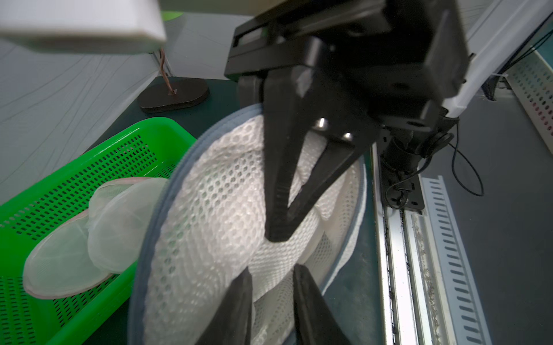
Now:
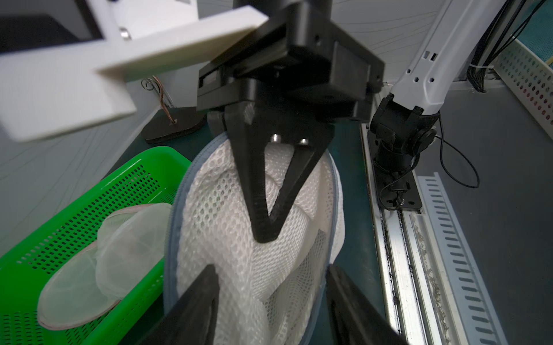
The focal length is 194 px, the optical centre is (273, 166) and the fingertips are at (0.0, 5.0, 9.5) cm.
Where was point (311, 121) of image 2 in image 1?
[363, 114]
